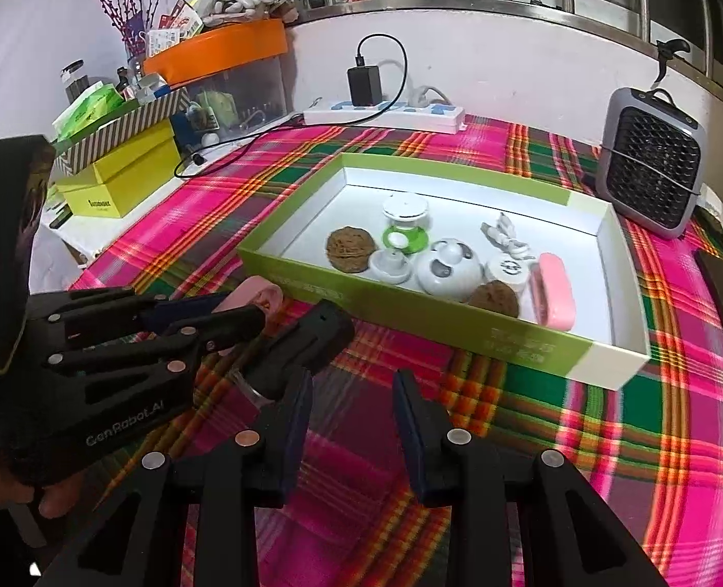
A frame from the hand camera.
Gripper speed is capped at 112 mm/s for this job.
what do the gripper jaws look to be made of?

They look like black plastic with metal screws or pins at the joints.

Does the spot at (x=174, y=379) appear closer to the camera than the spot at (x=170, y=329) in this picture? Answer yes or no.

yes

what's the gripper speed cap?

112 mm/s

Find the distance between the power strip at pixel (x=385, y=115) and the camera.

414mm

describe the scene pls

Black gripper jaws are over a table with a bright plaid cloth, where a shallow open box holds small items including walnut-like objects and a panda-faced item, with a power strip and a small grey appliance behind it.

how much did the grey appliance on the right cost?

Can't tell from the photo.

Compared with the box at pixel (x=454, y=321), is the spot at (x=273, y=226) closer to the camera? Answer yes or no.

no

